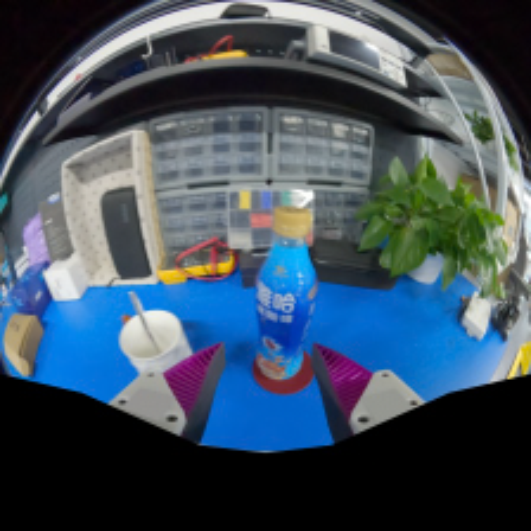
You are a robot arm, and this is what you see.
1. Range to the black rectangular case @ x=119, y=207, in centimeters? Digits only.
33.7
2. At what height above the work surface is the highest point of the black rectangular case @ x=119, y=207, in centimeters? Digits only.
21.7
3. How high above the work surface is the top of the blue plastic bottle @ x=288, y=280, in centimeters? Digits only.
22.4
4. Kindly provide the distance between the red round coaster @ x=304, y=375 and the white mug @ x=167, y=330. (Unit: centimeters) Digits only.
19.8
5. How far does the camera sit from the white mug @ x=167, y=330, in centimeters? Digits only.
24.0
